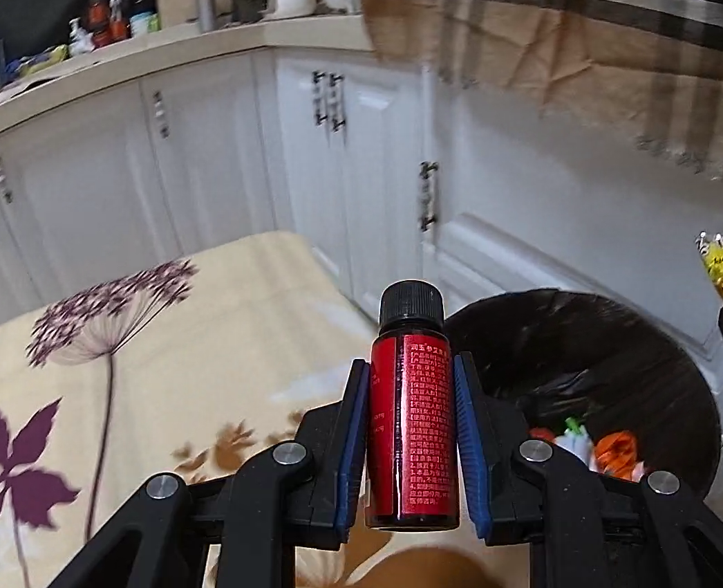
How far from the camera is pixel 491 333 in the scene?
0.40 meters

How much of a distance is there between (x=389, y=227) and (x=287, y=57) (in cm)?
49.5

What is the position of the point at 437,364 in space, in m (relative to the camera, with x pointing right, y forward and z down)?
(0.020, 0.109, 0.019)

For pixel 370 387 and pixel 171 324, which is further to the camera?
pixel 171 324

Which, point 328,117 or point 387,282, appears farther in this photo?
point 387,282

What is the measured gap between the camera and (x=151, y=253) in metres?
1.05

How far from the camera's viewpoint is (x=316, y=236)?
1.16 m

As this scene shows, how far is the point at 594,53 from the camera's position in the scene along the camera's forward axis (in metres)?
0.29

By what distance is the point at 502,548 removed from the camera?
0.500 feet

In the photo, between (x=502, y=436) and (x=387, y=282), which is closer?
(x=502, y=436)

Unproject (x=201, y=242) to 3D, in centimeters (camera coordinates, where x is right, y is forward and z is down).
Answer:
(-45.0, 112.2, -13.7)

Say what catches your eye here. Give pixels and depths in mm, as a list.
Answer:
- floral-clothed bench (60, 391): 239 mm
- small red bottle (412, 425): 99 mm

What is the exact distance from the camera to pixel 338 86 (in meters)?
0.74

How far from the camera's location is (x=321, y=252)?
116.9 centimetres

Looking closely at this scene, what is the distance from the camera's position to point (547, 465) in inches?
2.80

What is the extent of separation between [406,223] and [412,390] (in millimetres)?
665

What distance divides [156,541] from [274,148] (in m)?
1.14

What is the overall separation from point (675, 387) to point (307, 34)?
840 millimetres
